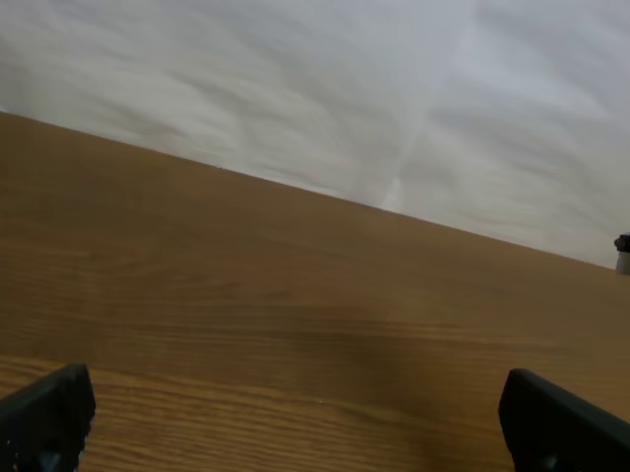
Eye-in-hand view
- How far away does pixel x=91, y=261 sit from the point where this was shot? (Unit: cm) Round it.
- Pixel x=91, y=261 sits about 36 cm away.
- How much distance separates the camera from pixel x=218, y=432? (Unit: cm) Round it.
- I'd say 27 cm.
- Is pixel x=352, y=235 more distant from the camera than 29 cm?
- yes
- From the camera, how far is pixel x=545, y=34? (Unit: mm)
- Roughly 575 mm from the viewpoint.
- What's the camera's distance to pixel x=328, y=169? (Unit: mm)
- Approximately 642 mm.
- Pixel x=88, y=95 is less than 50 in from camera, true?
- yes
